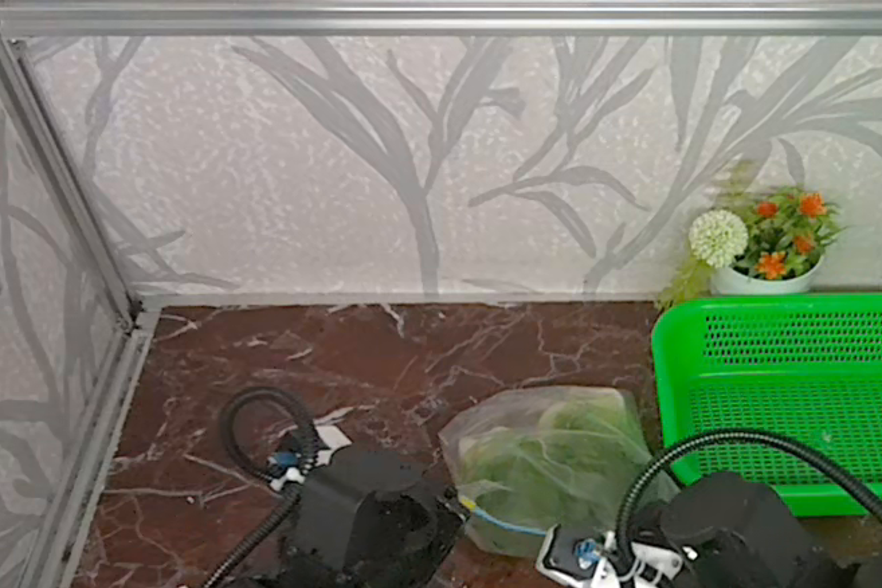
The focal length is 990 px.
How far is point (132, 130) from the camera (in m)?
1.08
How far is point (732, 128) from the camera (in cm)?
109.6
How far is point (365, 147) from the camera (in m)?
1.10
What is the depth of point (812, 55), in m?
1.02
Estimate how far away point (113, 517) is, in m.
1.04
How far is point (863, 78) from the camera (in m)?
1.05
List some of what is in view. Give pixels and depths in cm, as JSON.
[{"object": "small flower pot", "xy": [726, 279], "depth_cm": 110.5}]
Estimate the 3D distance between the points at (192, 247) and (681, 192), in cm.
59.6
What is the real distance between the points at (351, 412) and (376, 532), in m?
0.56
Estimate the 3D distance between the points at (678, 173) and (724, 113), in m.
0.09
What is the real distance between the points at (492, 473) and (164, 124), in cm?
55.3
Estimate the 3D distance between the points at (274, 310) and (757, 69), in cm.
64.4
